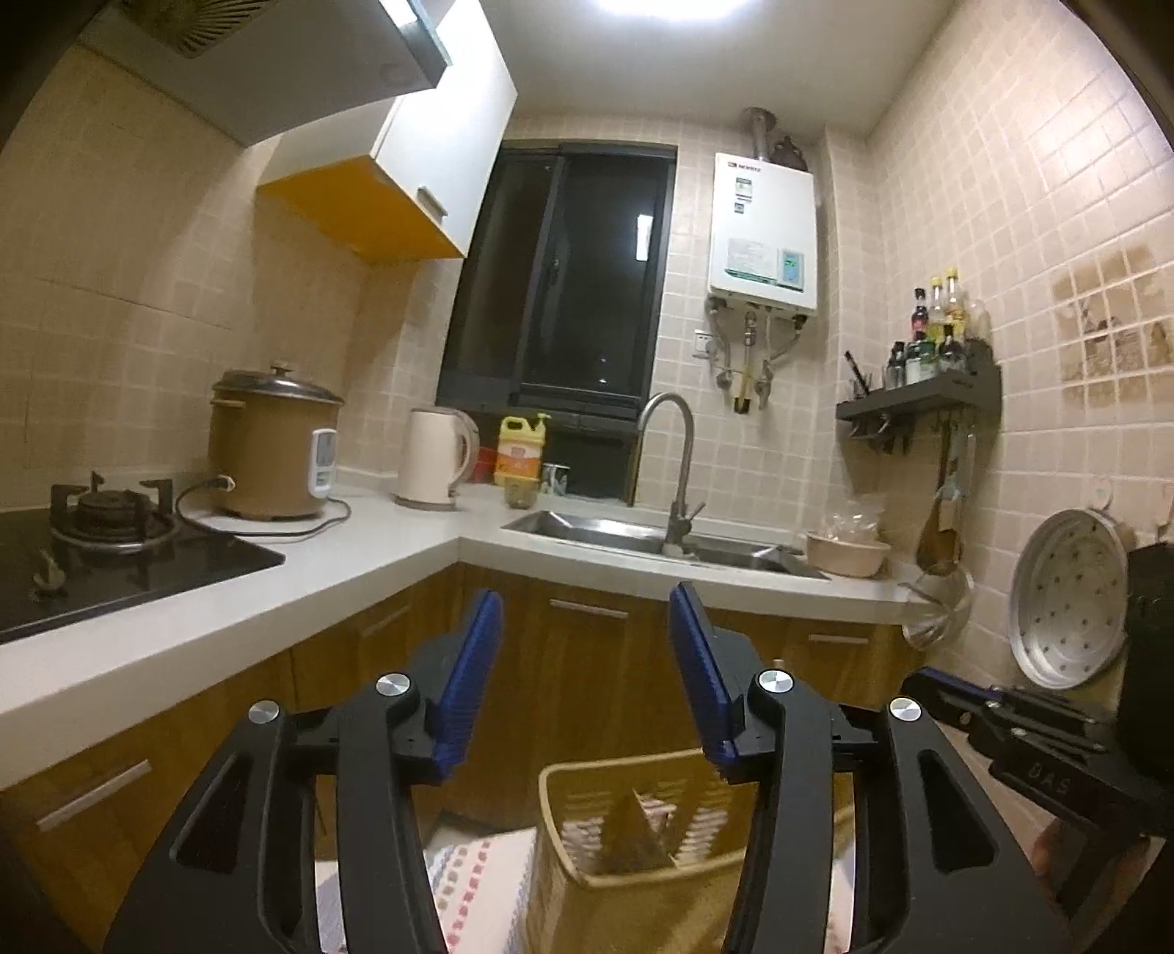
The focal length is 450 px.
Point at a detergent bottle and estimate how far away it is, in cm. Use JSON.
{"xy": [519, 448], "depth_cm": 144.1}
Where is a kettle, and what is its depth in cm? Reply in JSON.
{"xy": [434, 455], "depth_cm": 103.4}
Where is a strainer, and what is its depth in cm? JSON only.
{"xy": [941, 600], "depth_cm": 69.2}
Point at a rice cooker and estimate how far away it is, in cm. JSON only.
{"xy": [271, 448], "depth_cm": 60.9}
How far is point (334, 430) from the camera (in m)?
0.738
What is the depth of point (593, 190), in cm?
141.7
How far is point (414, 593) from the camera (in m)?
0.682
